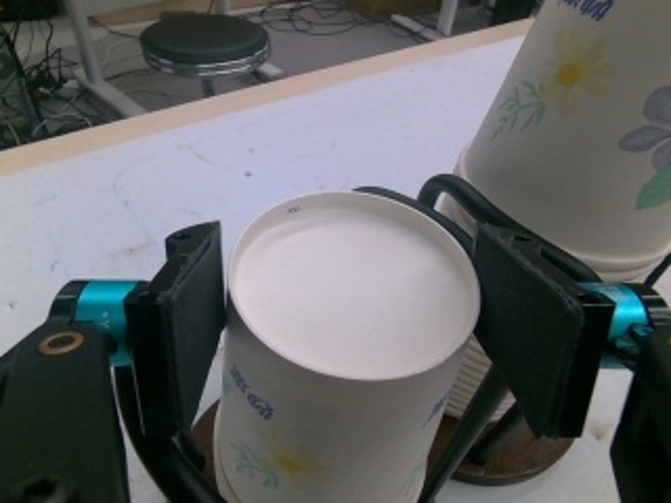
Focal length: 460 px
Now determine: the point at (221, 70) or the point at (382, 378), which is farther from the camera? point at (221, 70)
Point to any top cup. (349, 346)
